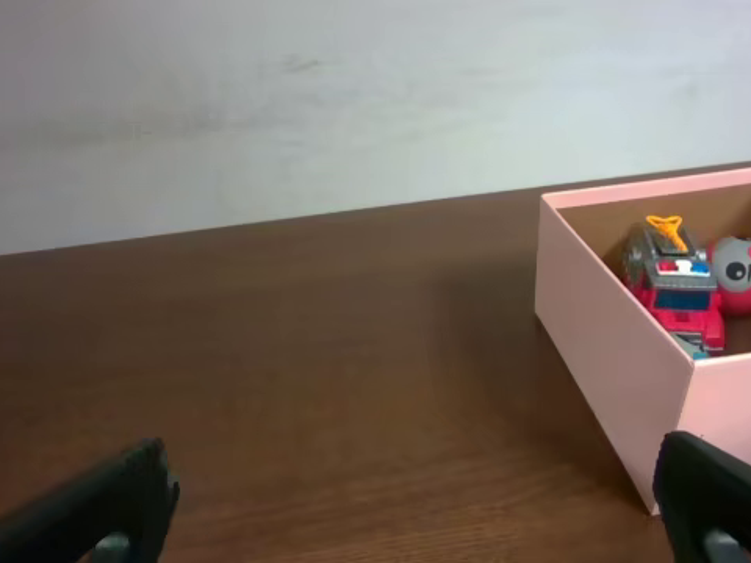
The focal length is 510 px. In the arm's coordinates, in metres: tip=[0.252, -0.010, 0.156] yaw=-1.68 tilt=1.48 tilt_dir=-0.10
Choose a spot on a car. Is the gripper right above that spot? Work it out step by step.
Car: pixel (670, 280)
Spot straight below the gripper: below the image
Error right in the image ≈ 0.151 m
Error up in the image ≈ 0.208 m
Image right, in the arm's axes = (cos(yaw), sin(yaw)) = (cos(-1.68), sin(-1.68)) = (-0.109, -0.994)
Image up, in the arm's axes = (-sin(yaw), cos(yaw)) = (0.994, -0.109)
Move = error right · image right + error up · image up = 0.151 · (-0.109, -0.994) + 0.208 · (0.994, -0.109) = (0.190, -0.173) m
New position = tip + move = (0.252, -0.010) + (0.190, -0.173) = (0.442, -0.183) m
Distance to move = √(0.190² + (-0.173)²) = 0.257 m
Lined up (within 0.02 m)? 0.257 ≥ 0.02, so no
